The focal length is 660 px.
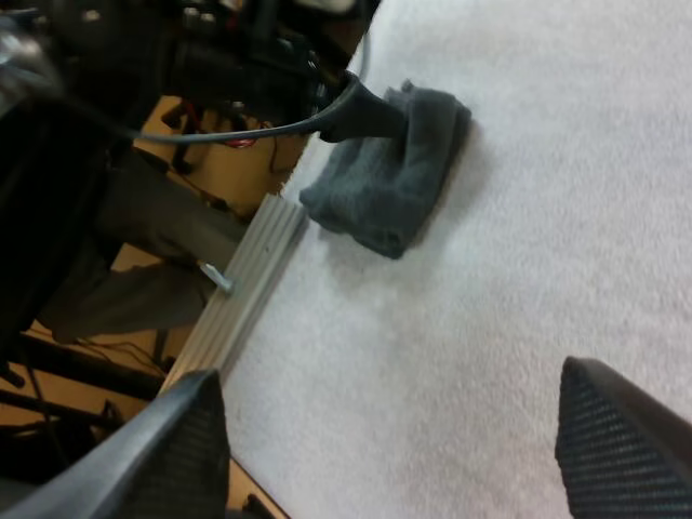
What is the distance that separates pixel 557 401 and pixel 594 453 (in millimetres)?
362

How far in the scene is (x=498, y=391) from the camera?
479mm

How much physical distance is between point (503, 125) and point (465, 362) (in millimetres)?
211

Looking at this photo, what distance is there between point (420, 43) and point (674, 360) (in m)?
0.435

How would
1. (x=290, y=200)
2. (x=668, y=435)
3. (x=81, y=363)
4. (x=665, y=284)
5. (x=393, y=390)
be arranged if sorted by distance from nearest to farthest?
1. (x=668, y=435)
2. (x=665, y=284)
3. (x=393, y=390)
4. (x=290, y=200)
5. (x=81, y=363)

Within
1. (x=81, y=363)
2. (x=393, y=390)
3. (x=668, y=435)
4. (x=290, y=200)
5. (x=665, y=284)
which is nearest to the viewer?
(x=668, y=435)

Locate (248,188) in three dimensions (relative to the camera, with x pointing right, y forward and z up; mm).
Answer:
(-347, 2165, 267)

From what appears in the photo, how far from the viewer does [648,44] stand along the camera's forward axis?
50.0 centimetres

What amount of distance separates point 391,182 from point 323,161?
0.171 meters

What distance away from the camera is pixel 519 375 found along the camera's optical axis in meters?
0.472

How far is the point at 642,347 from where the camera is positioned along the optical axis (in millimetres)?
420

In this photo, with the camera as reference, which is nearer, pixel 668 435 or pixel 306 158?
pixel 668 435

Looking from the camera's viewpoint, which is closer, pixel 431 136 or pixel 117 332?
pixel 431 136

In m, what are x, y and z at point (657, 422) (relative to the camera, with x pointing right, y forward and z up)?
(0.041, 0.089, -0.020)

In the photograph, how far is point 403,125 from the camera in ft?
1.877

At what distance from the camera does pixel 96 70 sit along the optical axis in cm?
44.3

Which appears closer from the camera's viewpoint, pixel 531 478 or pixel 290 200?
pixel 531 478

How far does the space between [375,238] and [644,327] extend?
0.810 ft

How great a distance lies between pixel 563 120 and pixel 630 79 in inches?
2.20

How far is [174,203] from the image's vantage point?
1502 millimetres

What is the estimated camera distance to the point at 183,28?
437 millimetres

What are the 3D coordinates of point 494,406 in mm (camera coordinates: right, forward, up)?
(102, 477, -98)

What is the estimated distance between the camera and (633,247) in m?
0.450
